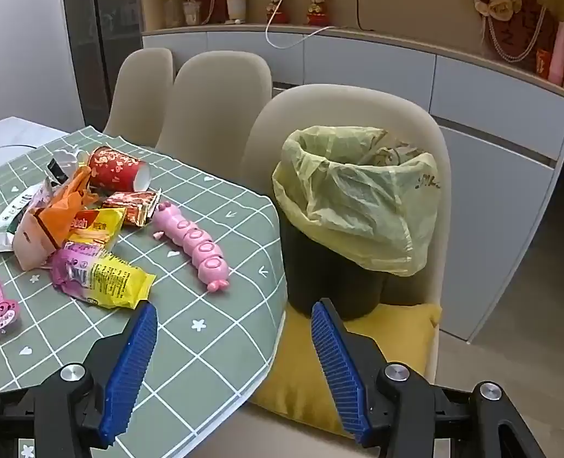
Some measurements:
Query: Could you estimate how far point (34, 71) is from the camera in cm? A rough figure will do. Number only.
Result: 150
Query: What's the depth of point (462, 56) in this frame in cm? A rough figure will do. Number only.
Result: 72
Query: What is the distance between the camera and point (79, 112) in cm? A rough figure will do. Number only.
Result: 191
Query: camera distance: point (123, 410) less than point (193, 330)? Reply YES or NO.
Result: YES
